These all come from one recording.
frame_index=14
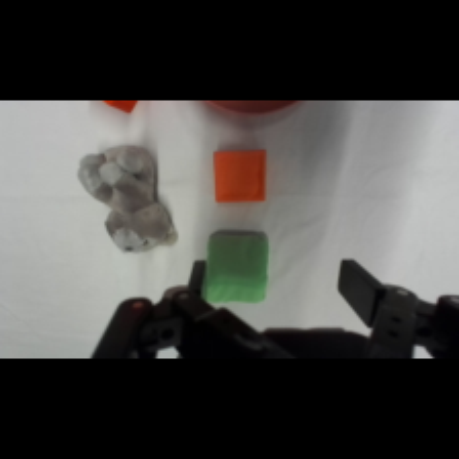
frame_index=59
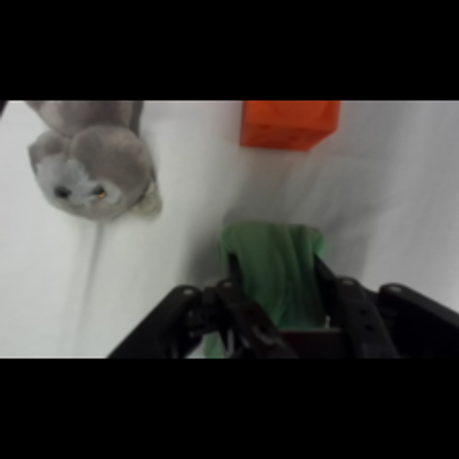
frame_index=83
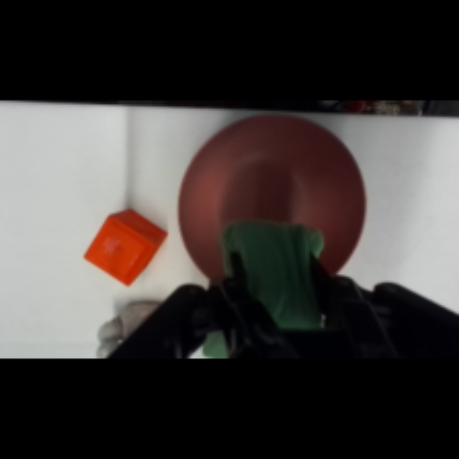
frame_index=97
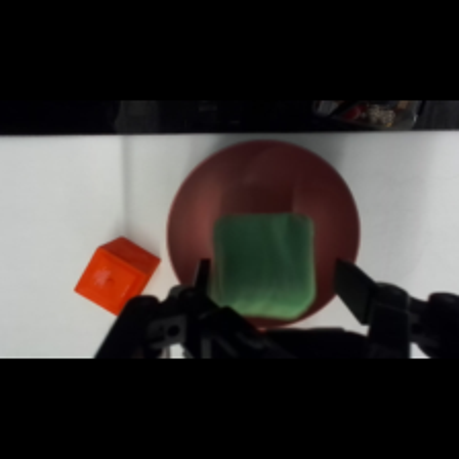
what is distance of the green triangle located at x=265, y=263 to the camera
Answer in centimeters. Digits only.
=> 14.5
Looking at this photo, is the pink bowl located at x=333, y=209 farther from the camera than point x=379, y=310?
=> Yes.
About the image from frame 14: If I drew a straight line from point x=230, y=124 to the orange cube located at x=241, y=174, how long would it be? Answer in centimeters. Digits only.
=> 8.0
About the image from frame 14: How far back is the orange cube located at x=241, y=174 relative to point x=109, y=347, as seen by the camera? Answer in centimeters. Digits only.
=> 19.2
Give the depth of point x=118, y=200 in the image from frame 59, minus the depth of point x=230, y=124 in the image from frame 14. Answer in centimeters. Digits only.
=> -13.9
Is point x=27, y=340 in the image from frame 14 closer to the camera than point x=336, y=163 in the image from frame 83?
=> No.
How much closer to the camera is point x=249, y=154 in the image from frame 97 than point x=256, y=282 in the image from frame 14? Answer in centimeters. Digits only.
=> 7.1
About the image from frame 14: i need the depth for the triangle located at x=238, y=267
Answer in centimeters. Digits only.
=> 31.4
